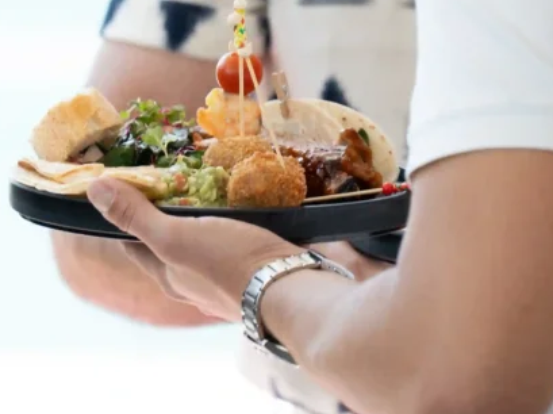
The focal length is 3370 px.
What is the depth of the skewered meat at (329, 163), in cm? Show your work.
Endpoints: (287, 155), (366, 131)
Physical size ~ 5.8 cm
Size in the image = sqrt((366 - 287)**2 + (155 - 131)**2) = 83 px
Distance from the camera = focal length * physical size / size in the image = 3370 * 5.8 / 83 = 235.5 cm
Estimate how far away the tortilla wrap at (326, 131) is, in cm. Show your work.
Endpoints: (260, 107), (398, 156)
Physical size ~ 10.7 cm
Size in the image = sqrt((398 - 260)**2 + (156 - 107)**2) = 146 px
Distance from the camera = focal length * physical size / size in the image = 3370 * 10.7 / 146 = 247.0 cm
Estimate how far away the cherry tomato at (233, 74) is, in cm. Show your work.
Endpoints: (215, 73), (263, 73)
Physical size ~ 3.5 cm
Size in the image = 263 - 215 = 48 px
Distance from the camera = focal length * physical size / size in the image = 3370 * 3.5 / 48 = 245.7 cm
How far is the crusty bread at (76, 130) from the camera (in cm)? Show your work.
Endpoints: (34, 153), (109, 102)
Physical size ~ 6.6 cm
Size in the image = sqrt((109 - 34)**2 + (153 - 102)**2) = 91 px
Distance from the camera = focal length * physical size / size in the image = 3370 * 6.6 / 91 = 244.4 cm
